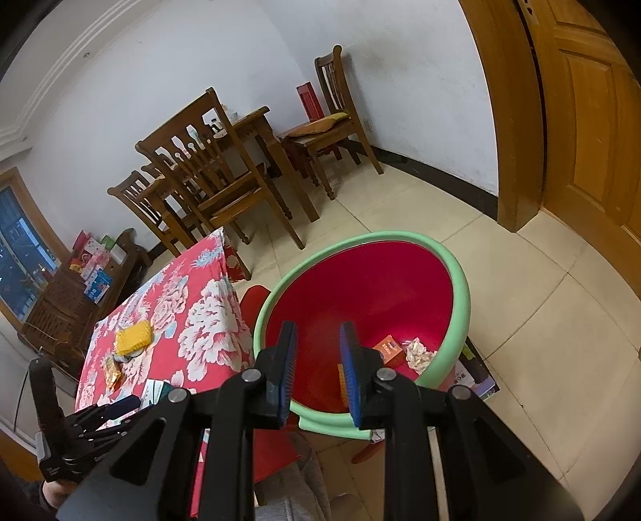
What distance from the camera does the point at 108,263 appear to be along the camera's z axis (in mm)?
1900

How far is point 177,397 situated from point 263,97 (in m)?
2.647

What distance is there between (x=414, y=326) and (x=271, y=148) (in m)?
1.123

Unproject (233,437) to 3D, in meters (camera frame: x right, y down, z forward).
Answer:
(-0.023, 0.047, 0.052)

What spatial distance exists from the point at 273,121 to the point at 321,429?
2604mm

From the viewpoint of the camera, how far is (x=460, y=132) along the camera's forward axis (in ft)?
2.640

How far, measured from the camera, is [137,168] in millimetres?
1925

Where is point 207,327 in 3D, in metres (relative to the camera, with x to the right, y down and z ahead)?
(-0.153, 0.085, 0.305)

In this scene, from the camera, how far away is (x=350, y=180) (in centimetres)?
169.3

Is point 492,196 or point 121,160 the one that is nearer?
point 492,196

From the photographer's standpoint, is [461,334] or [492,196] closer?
[461,334]

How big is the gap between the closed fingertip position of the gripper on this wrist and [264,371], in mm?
50

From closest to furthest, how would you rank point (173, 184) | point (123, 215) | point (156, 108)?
point (173, 184), point (156, 108), point (123, 215)

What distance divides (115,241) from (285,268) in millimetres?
2363

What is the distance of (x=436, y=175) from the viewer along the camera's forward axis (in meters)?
1.171

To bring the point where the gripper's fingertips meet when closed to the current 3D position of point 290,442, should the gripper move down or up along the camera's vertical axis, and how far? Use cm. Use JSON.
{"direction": "down", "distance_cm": 17.8}

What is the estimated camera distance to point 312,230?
4.709 ft

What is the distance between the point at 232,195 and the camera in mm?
1100

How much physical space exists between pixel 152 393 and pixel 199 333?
4.45 inches

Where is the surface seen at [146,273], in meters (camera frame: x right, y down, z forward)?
(-2.001, 0.089, 2.346)

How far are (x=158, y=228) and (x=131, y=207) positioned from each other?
0.259 metres

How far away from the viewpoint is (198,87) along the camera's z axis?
5.662 feet

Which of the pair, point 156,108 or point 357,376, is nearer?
point 357,376

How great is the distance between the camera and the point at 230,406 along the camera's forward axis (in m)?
0.063

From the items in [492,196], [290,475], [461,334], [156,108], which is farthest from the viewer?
[156,108]

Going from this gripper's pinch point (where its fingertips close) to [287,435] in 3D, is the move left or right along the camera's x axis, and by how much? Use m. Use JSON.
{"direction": "left", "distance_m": 0.041}

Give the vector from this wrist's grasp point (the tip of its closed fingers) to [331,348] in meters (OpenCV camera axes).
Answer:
(0.020, 0.105, 0.274)
